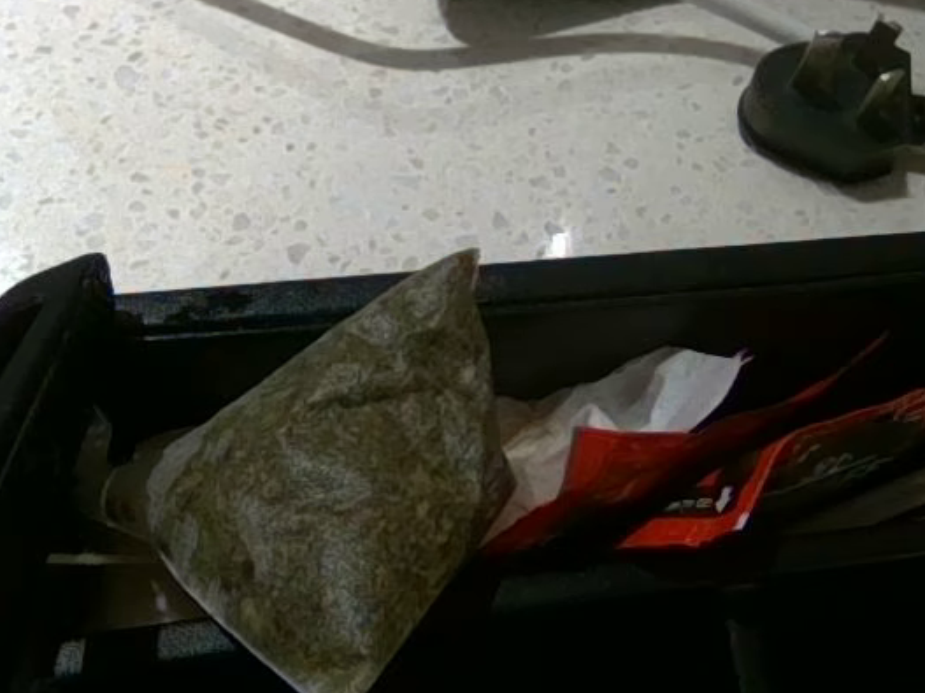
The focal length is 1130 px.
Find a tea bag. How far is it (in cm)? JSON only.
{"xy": [330, 493], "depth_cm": 11.6}
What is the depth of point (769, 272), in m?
0.142
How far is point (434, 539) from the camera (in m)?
0.116
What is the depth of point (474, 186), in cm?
26.2
